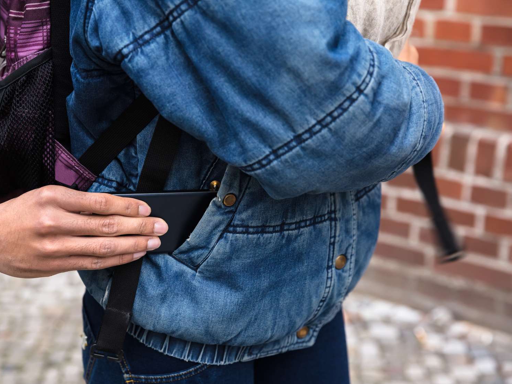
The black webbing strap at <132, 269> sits 95 cm from the camera.
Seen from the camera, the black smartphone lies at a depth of 94 cm.
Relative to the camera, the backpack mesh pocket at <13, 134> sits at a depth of 95 cm.
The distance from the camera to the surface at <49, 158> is 95 cm.
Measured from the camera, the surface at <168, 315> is 94 cm away.
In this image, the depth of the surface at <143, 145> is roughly 92 cm.
